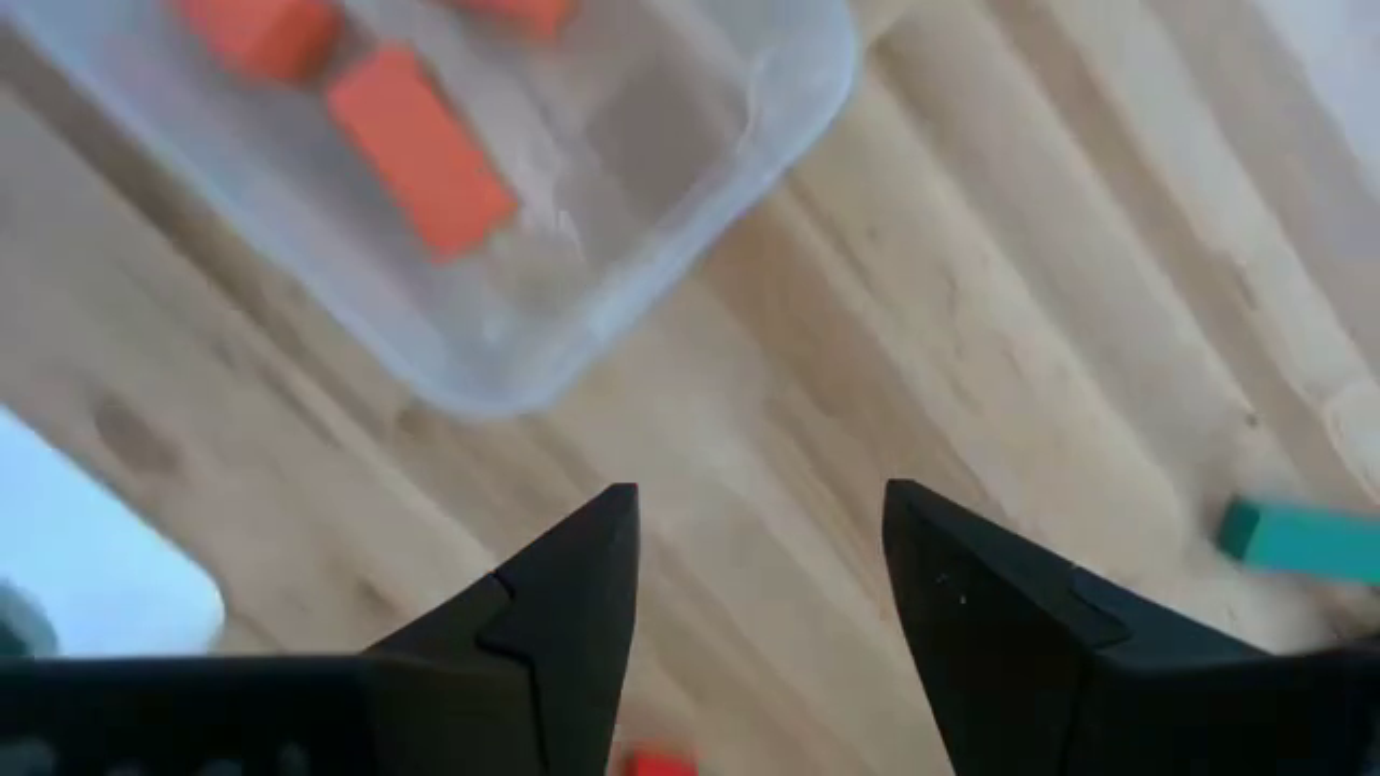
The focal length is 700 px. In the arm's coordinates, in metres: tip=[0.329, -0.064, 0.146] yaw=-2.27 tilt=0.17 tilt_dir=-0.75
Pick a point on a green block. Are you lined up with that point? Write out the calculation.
Green block: at (1281, 537)
Spot straight below the gripper: (727, 359)
Offset right in the picture ≈ 0.229 m
Offset up in the picture ≈ -0.073 m
Picture right, in the arm's axes = (cos(yaw), sin(yaw)) = (cos(-2.27), sin(-2.27)) = (-0.644, -0.765)
Picture up, in the arm's axes = (-sin(yaw), cos(yaw)) = (0.765, -0.644)
Move = offset right × picture right + offset up × picture up = 0.229 × (-0.644, -0.765) + (-0.073) × (0.765, -0.644) = (-0.203, -0.128) m
New position = tip + move = (0.329, -0.064) + (-0.203, -0.128) = (0.126, -0.192) m
Length of the move = √((-0.203)² + (-0.128)²) = 0.240 m
Lined up (within 0.02 m)? 0.240 ≥ 0.02, so no
